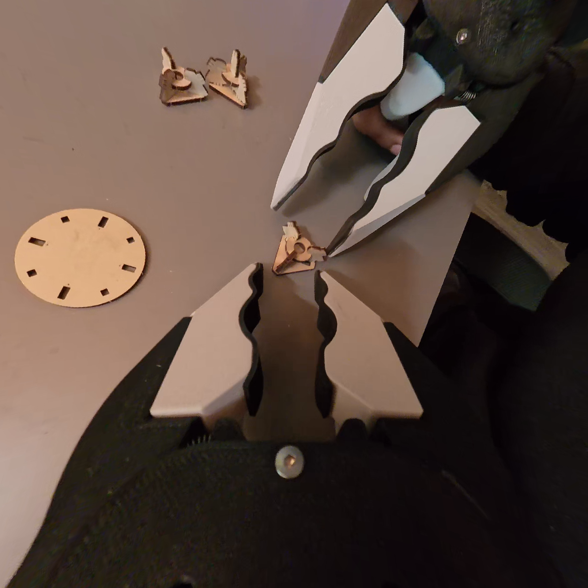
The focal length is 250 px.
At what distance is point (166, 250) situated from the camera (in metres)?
0.140

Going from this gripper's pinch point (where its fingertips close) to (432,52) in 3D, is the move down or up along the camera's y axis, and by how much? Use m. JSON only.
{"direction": "up", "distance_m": 0.107}

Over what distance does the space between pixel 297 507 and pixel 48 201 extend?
0.574ft

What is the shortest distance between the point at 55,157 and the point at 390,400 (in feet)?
0.651

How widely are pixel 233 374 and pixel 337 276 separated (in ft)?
0.381

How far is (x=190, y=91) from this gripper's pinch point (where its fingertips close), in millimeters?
142

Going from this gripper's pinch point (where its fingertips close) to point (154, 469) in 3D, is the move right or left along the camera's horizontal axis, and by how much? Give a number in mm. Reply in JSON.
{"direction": "left", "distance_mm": 28}

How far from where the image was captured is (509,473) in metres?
0.124

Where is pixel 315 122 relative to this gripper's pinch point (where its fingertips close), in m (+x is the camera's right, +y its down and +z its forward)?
(0.011, -0.073, -0.027)

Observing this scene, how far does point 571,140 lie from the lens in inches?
7.71

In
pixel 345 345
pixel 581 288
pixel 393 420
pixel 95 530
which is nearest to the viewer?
pixel 95 530

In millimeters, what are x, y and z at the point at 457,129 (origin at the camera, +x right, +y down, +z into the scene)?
(85, -86, 129)

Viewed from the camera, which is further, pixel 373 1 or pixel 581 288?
pixel 581 288

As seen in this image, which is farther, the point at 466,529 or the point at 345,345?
the point at 345,345

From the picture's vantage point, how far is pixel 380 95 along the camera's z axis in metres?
0.122

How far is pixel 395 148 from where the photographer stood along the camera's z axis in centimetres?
18.3

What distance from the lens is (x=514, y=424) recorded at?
13.4 centimetres

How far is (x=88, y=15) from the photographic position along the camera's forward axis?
0.530 feet

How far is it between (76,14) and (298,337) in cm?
25.1

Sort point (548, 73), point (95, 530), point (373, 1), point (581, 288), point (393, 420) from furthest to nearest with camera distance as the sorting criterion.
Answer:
point (548, 73) → point (581, 288) → point (373, 1) → point (393, 420) → point (95, 530)

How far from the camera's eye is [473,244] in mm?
308

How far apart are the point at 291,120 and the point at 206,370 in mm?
202

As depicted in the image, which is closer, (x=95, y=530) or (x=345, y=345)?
(x=95, y=530)

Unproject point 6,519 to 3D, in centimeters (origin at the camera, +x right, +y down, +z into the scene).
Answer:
(-11.1, 8.7, 9.5)

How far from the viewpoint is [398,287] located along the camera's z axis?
0.612 feet

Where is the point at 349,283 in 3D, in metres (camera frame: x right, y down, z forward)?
(0.039, -0.007, 0.174)

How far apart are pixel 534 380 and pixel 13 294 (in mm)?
271
